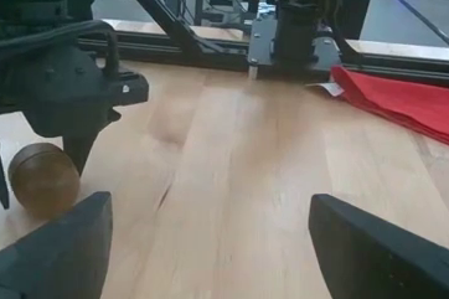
Q: What is the remaining forward travel for the fingers to reach the fruit at pixel (44,176)? Use a full sentence.
A: The along-axis distance from the fingertips to the fruit at pixel (44,176) works out to 18 cm.
Q: teleop check: sideways distance from claw to the fruit at pixel (44,176)? Use a full sentence.
A: In the left-right direction, the fruit at pixel (44,176) is displaced from the claw by 11 cm to the left.
